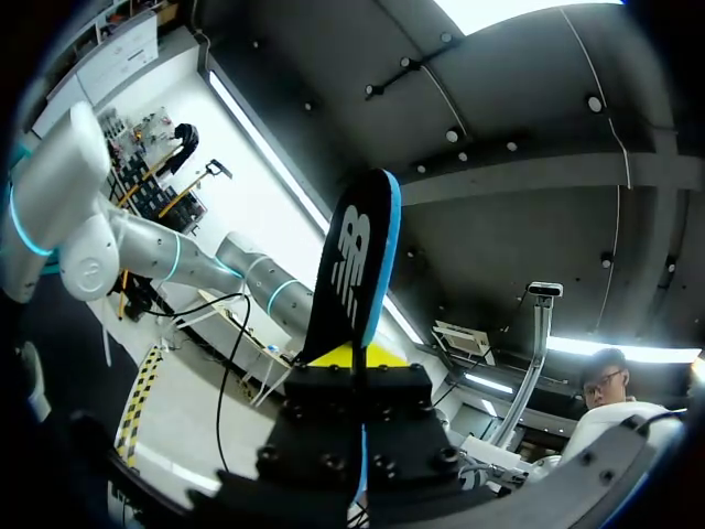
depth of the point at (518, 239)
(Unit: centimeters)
219.6 centimeters
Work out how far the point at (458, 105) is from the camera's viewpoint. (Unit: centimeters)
160.9 centimeters
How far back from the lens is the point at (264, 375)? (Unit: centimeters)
291.3 centimeters
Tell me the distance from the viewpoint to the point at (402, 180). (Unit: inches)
98.5 inches
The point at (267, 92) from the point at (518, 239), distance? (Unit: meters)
3.798 meters
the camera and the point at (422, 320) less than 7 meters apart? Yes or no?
Yes
